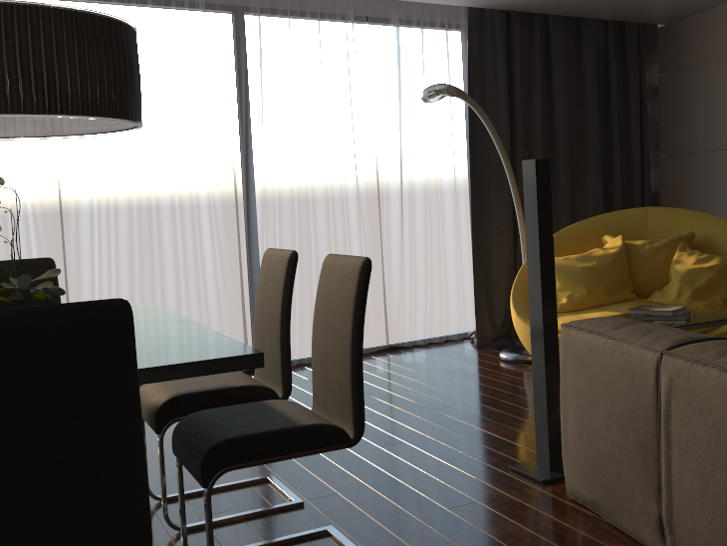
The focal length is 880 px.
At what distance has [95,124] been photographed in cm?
281

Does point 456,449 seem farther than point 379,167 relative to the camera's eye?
No

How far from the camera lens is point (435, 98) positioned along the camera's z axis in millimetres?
4729

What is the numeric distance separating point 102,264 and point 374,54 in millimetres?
2440

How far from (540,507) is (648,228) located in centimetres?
283

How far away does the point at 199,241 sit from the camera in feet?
19.4

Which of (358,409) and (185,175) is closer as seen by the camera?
(358,409)

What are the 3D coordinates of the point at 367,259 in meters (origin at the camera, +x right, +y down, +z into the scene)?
(0.02, -0.04, 2.72)

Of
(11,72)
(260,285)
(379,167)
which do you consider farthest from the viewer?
(379,167)

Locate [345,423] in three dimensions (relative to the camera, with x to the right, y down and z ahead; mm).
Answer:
(-55, 469, 2776)

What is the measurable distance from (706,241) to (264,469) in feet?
9.94

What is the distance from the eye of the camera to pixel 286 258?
3383 millimetres

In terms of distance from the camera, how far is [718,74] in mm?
6510

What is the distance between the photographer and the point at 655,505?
2.55 metres

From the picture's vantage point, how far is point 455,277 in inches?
269

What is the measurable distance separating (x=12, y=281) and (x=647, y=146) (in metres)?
5.89

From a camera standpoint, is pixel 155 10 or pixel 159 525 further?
pixel 155 10

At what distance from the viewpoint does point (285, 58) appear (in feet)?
19.9

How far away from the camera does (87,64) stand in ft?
8.37

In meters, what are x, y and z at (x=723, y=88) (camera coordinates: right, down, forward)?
(2.77, -1.42, 6.47)

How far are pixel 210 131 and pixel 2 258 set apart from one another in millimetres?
1480

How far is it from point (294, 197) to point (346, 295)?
3.45 meters

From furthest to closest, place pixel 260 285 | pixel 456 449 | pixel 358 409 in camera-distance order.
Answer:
pixel 456 449 → pixel 260 285 → pixel 358 409
